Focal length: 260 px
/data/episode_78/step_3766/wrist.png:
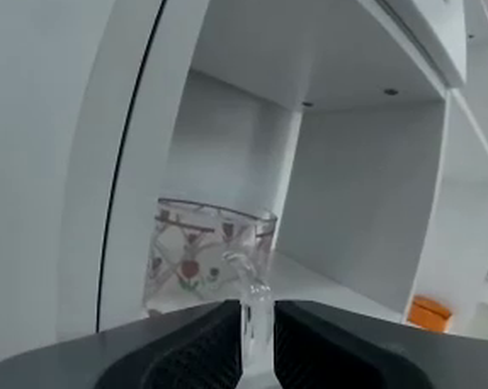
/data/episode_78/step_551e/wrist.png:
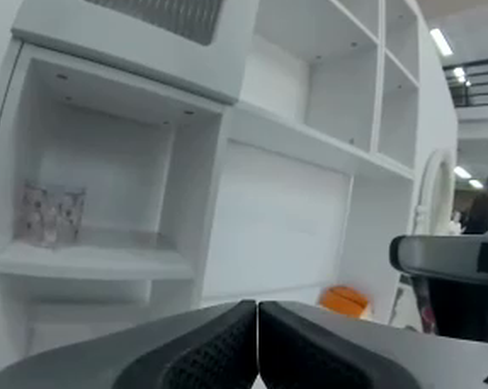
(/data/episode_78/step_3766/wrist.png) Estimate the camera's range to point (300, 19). 16.5 centimetres
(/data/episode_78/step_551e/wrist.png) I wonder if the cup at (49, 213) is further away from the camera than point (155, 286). No
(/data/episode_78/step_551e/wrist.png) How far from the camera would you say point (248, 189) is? 70.5 centimetres
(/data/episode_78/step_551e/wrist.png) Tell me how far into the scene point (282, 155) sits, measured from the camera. 75.8 centimetres
